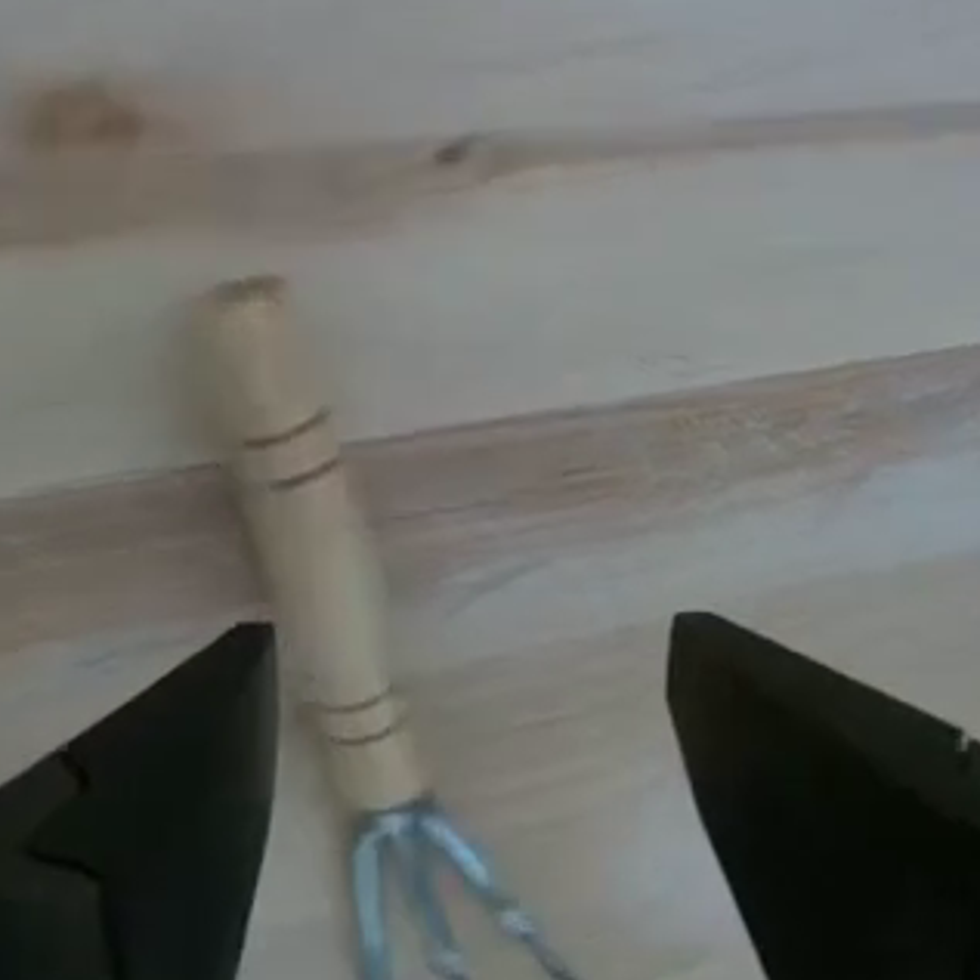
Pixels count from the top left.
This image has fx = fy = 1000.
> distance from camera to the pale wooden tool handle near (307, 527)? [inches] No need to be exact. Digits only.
7
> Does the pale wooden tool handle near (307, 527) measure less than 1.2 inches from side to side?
Yes
